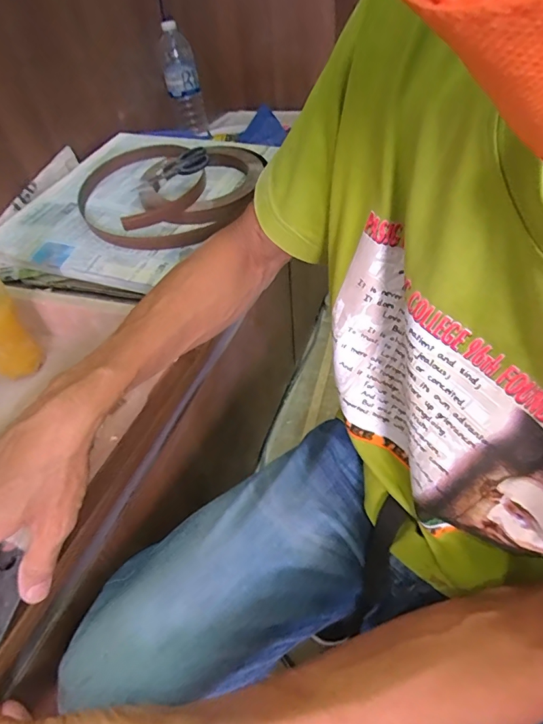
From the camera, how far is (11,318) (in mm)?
439

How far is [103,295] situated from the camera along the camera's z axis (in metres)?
0.59

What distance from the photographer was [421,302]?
0.782 ft

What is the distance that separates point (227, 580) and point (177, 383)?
207mm

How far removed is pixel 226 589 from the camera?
0.34 metres

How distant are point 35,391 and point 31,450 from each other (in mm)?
232

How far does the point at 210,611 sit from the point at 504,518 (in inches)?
8.96

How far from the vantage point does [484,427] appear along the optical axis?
24.1 centimetres

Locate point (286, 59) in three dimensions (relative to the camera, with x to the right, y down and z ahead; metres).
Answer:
(0.046, -0.939, 1.300)

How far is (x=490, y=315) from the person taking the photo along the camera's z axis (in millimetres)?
213

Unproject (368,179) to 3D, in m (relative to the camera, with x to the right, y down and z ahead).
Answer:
(0.060, -0.113, 0.259)

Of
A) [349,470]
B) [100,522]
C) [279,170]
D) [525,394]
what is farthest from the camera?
[349,470]

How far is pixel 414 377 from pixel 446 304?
0.181 ft

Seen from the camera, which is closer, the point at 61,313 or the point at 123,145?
the point at 61,313

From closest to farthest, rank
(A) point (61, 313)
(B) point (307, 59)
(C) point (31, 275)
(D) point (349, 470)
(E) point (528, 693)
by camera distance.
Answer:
1. (E) point (528, 693)
2. (D) point (349, 470)
3. (A) point (61, 313)
4. (C) point (31, 275)
5. (B) point (307, 59)

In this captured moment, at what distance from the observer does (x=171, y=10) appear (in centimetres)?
111.5

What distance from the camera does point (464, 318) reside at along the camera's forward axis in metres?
0.22

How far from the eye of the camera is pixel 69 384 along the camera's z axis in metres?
0.29

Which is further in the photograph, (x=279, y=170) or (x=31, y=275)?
(x=31, y=275)

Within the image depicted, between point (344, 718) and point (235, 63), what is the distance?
1.62m

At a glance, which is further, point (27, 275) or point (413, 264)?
point (27, 275)

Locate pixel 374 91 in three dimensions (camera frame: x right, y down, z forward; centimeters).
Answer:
(5.8, -15.2, 23.5)

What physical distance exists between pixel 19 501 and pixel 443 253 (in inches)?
11.45
